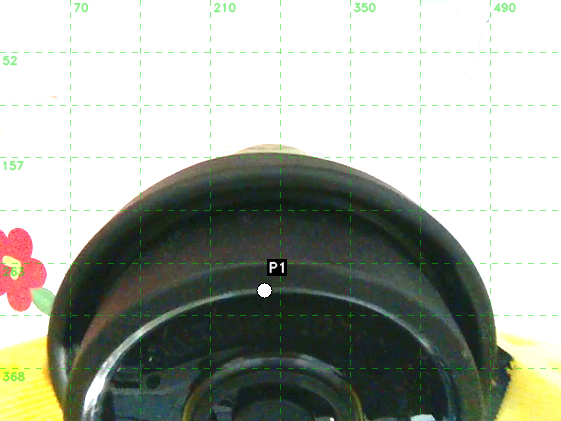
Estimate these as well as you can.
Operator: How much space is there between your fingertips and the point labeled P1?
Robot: 5.2 cm.
